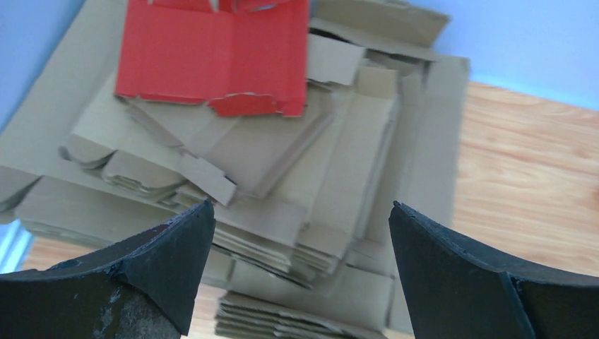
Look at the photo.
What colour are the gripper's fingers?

The gripper's fingers are black.

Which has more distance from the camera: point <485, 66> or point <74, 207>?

point <485, 66>

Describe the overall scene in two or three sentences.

A stack of flattened, folded cardboard pieces lies on a light wooden surface, with a red folded piece on top. Two dark gripper fingers reach in from the bottom of the view, and there are blue areas along the upper edges.

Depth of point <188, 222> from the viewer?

11.5 cm

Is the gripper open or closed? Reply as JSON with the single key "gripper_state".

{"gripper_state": "open"}

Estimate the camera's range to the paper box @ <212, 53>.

37.6 cm

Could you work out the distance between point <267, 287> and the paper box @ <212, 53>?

28.6 cm

